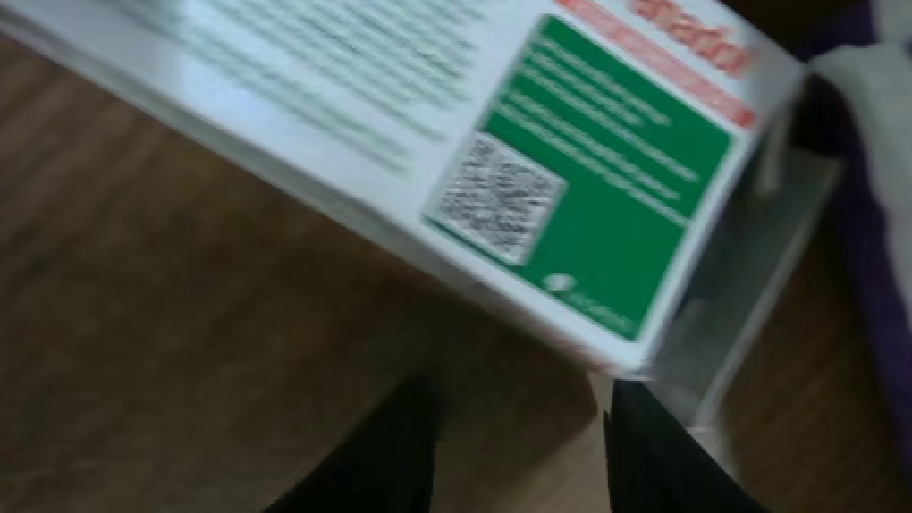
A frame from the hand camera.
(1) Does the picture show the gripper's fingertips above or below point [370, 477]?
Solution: In the picture, the gripper's fingertips are above point [370, 477].
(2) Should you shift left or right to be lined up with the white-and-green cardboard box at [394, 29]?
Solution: It's left for the white-and-green cardboard box at [394, 29].
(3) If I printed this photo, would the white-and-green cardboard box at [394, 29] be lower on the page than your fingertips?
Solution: No.
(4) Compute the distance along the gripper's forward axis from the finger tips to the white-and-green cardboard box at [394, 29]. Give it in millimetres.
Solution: Roughly 6 millimetres ahead of the tips.
